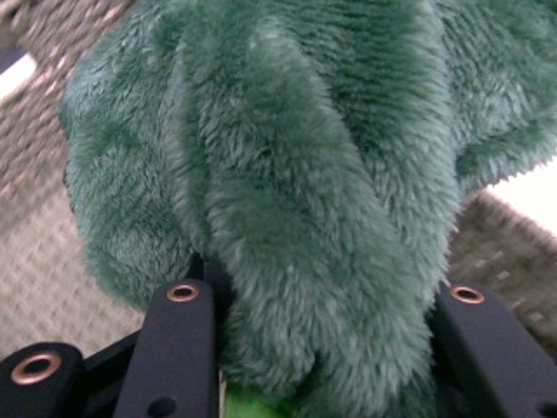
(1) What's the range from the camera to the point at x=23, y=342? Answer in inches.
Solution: The point at x=23, y=342 sits about 10.5 in away.
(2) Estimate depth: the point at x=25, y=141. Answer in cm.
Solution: About 29.8 cm.
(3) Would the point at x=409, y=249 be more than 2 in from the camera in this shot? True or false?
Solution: True
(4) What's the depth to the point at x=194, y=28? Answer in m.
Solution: Approximately 0.087 m.
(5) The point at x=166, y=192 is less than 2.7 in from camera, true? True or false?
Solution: False
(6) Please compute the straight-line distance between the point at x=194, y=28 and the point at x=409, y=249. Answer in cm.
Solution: It comes to 6.9 cm.
